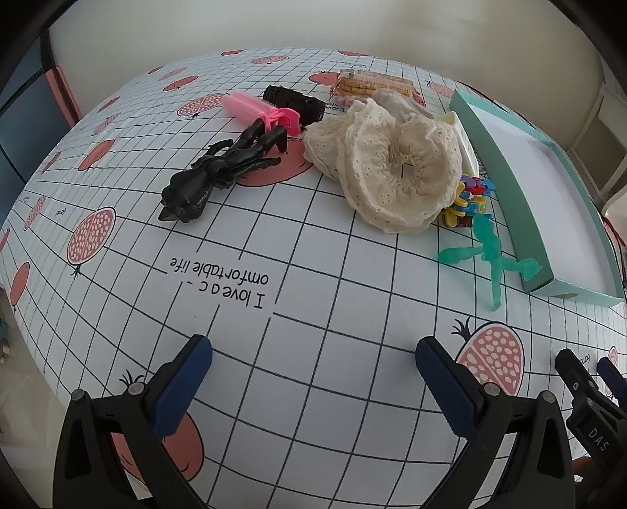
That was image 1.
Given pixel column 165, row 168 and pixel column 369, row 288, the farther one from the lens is pixel column 165, row 168.
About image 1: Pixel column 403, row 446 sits four inches from the camera.
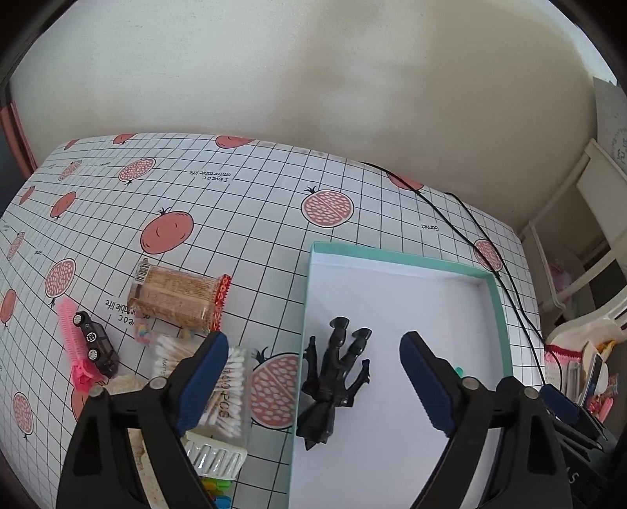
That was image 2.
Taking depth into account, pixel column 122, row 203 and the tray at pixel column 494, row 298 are twenty-one inches apart.
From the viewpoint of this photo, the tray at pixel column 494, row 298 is ten inches away.
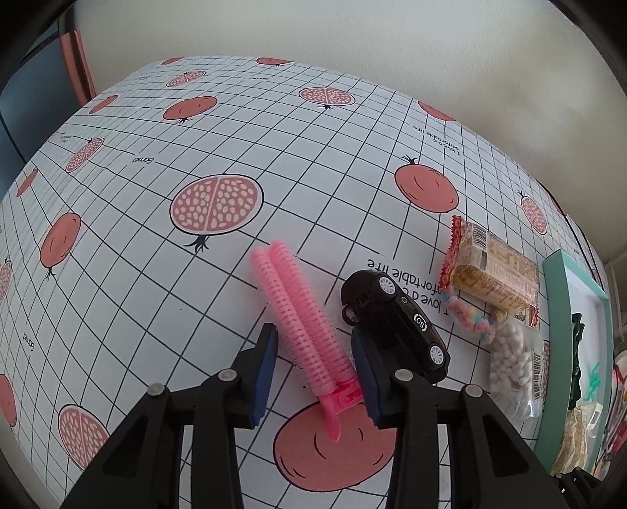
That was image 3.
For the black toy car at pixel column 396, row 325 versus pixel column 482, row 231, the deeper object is pixel column 482, row 231.
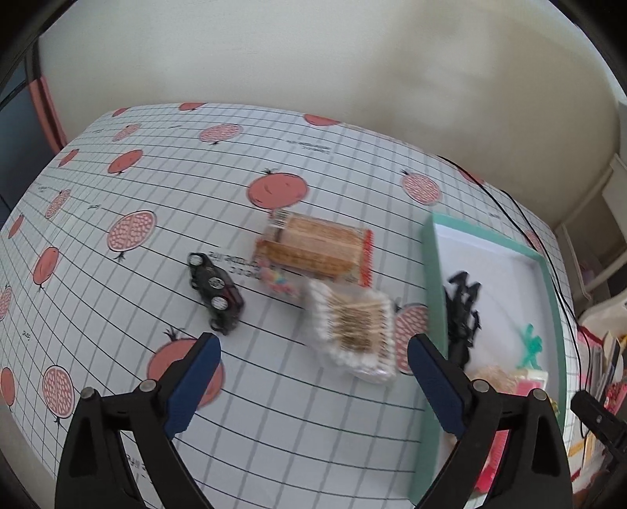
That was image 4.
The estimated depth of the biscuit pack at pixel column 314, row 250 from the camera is eight inches.
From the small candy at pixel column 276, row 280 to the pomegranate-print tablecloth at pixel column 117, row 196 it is eleven inches.
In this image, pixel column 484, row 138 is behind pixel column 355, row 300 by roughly seven inches.
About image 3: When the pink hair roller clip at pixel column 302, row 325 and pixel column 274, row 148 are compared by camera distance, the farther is pixel column 274, row 148.
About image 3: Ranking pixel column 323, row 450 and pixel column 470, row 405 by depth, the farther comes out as pixel column 323, row 450.
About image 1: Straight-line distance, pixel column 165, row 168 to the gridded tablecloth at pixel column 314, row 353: eight inches.
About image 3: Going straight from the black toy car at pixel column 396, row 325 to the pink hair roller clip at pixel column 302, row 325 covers two inches.
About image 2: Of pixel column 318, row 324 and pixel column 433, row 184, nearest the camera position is pixel column 318, row 324.
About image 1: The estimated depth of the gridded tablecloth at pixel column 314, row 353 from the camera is five inches.
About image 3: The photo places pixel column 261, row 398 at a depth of three inches.
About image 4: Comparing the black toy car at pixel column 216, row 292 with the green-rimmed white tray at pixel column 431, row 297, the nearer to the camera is the black toy car.
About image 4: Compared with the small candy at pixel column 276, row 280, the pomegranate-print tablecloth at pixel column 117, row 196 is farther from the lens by two inches.
